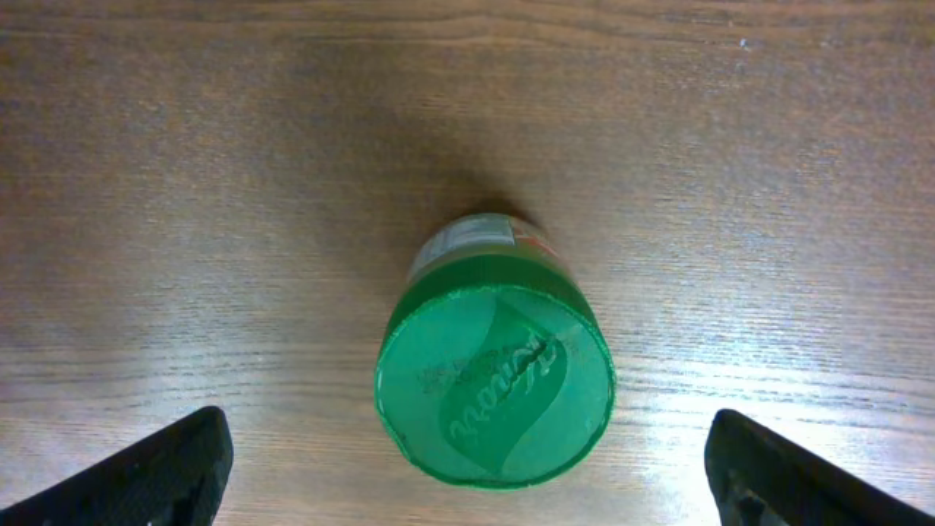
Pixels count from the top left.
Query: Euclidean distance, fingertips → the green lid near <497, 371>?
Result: About 3.1 centimetres
